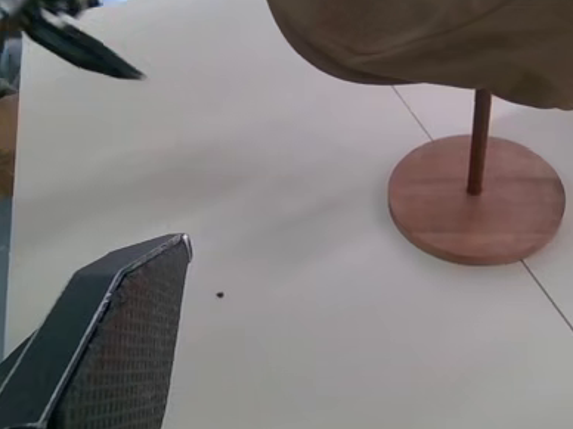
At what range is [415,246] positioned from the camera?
44.5cm

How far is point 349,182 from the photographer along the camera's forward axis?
0.505 m

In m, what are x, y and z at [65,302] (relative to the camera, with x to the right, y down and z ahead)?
(-0.027, 0.011, 0.073)

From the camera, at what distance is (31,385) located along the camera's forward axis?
0.202 ft

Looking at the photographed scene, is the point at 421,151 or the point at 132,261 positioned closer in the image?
the point at 132,261

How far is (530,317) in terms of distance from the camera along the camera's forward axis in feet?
1.263

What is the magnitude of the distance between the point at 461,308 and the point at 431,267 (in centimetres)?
4.1

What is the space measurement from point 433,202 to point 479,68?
163 millimetres

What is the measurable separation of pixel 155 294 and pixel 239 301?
34.7cm

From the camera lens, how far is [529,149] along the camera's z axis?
1.631 feet

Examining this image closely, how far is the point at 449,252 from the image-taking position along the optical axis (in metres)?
0.425

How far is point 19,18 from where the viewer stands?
38.9 cm

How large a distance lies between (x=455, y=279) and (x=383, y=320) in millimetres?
63

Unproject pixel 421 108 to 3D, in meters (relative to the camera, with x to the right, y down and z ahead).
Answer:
(0.131, -0.102, 0.560)

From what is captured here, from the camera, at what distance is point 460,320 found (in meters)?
0.392

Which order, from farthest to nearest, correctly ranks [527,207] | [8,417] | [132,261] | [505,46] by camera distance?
1. [527,207]
2. [505,46]
3. [132,261]
4. [8,417]

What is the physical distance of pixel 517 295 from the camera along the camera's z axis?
39.9 centimetres

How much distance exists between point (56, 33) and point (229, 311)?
0.225 m

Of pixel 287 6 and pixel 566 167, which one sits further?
pixel 566 167

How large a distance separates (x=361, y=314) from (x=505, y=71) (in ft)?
0.616

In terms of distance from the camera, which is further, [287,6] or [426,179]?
[426,179]

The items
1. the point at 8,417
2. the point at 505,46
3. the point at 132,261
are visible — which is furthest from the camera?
the point at 505,46

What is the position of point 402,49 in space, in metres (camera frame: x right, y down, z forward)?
(0.064, -0.090, 0.318)
